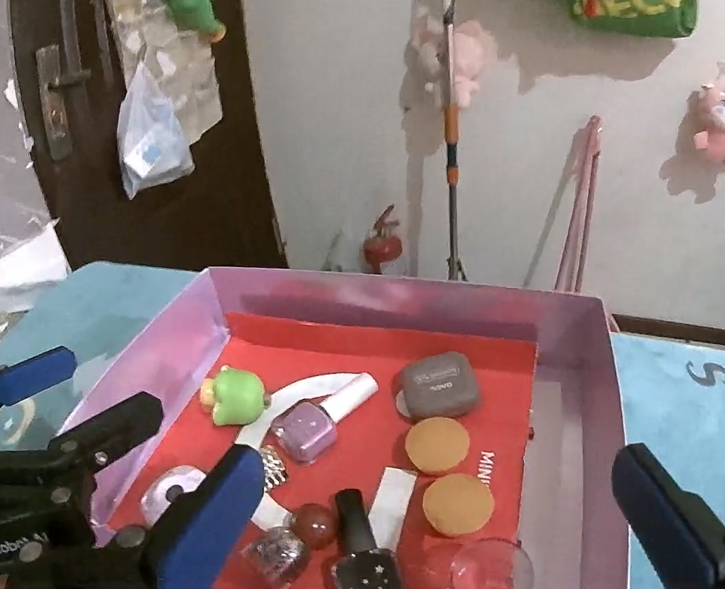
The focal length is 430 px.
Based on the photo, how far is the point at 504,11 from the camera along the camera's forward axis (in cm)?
88.0

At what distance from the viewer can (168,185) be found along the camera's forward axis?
105.2 cm

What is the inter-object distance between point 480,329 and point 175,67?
1.062 meters

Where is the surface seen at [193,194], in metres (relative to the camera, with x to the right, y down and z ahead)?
(-0.501, -0.294, 1.151)

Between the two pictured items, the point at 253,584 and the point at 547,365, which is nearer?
the point at 253,584

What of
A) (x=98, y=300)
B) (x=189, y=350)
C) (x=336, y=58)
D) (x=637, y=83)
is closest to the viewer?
(x=189, y=350)

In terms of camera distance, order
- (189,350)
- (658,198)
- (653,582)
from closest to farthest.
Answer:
(653,582) < (189,350) < (658,198)

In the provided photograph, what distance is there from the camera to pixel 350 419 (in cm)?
28.0

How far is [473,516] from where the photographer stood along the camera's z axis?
0.189 meters

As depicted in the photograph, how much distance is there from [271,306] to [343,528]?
0.192m

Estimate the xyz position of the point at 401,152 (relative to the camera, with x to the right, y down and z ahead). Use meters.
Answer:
(0.107, -0.434, 1.237)

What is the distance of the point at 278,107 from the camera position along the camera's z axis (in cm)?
130.0

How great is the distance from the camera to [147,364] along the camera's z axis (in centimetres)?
28.8

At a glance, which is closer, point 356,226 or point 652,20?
point 652,20

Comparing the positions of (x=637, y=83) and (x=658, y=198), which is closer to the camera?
(x=637, y=83)

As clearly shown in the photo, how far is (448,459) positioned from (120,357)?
23.3 centimetres

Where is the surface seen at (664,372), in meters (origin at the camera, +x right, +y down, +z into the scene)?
(0.231, 0.058, 0.261)

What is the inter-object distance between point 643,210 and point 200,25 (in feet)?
4.423

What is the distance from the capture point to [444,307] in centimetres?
28.8

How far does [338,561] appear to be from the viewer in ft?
0.593

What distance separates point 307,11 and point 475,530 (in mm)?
1343

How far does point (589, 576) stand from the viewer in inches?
5.80

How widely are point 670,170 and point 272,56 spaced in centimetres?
125.4
